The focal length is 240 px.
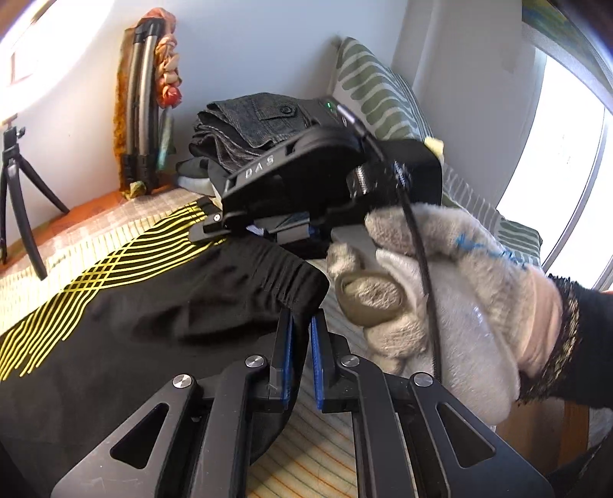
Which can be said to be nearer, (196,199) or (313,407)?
(313,407)

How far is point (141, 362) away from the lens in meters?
0.113

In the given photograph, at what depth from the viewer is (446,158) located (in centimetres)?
100.4

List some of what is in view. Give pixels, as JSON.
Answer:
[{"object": "striped bedcover", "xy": [318, 456]}, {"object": "gathered elastic waistband", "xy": [268, 264]}]

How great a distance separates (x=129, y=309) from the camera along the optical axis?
135mm

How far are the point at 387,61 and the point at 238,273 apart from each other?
3.672 ft

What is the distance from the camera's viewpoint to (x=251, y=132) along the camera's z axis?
0.827ft

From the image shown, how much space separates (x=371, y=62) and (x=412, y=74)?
0.514 meters

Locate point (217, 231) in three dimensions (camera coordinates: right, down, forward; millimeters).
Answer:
(-63, -16, 166)

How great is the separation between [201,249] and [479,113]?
1387 millimetres

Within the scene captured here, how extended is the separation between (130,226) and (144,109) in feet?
0.540

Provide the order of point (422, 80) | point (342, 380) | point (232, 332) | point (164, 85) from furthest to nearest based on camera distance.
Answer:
point (422, 80)
point (164, 85)
point (232, 332)
point (342, 380)

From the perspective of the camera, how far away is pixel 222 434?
44mm

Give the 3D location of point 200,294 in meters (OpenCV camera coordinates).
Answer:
(-0.066, 0.027, 0.142)

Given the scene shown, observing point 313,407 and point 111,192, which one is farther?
point 111,192

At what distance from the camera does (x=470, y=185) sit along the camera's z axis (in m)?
0.968

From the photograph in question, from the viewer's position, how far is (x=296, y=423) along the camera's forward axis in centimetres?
12.5

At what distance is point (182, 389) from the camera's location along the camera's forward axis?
0.200 feet
